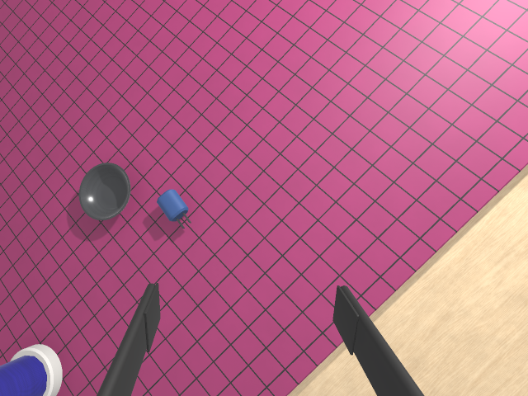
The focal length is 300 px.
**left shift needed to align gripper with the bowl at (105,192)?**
yes

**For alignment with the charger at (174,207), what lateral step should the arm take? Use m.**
left by 0.084

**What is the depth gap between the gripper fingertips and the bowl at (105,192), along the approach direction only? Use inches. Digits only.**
13.8

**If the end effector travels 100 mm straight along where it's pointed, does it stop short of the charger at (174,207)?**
yes

